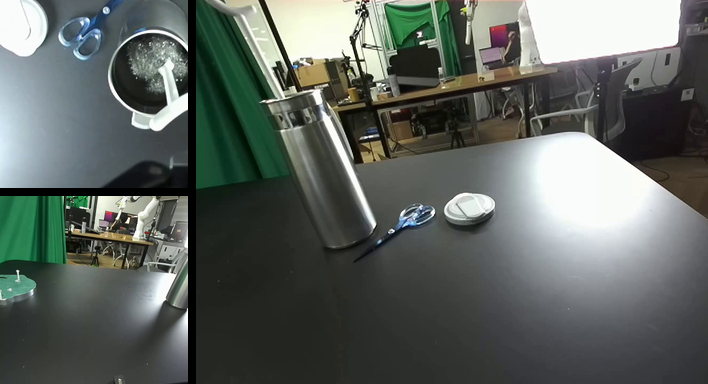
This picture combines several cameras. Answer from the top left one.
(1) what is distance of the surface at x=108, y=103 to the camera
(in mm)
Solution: Looks like 608 mm.
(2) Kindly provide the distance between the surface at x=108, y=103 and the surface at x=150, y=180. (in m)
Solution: roughly 0.497 m
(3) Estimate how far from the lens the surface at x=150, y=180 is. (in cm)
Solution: I'd estimate 11.2 cm.
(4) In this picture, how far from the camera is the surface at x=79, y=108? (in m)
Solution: That's 0.622 m.
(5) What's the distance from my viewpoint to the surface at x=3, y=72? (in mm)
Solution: I'd say 621 mm.
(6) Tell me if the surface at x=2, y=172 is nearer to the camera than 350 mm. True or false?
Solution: False
